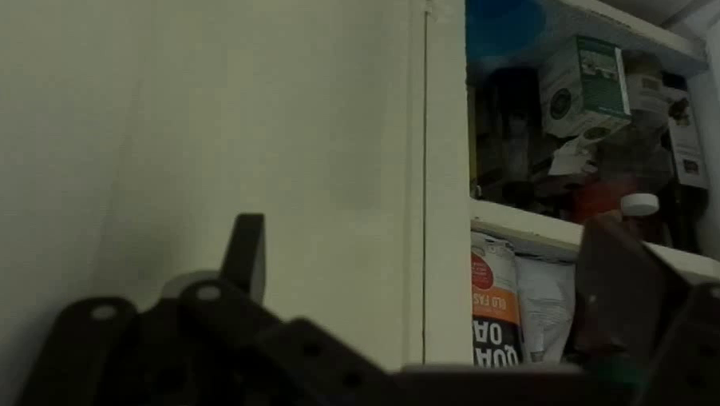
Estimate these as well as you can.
Find the distance between pixel (50, 74) and the camera. Give it in cm. Tell me briefly.
Roughly 11.1 cm from the viewpoint.
Estimate depth: pixel (504, 318). Give it in cm. Answer in a sentence.
It's roughly 55.9 cm from the lens.
Could you check if pixel (330, 365) is closer to the camera than 5 cm? (yes/no)
no
Tell me how far into the scene pixel (640, 165) sits, measured from the camera. Give it in cm. Answer in a sentence.
Its depth is about 79.3 cm.
What's the camera depth reading for pixel (16, 361) (cm)? Tell me briefly.
Around 10.2 cm.
Work out how far pixel (640, 165) is from pixel (16, 361). Give it in cm. Tell me briefly.
Estimated: 81.4 cm.
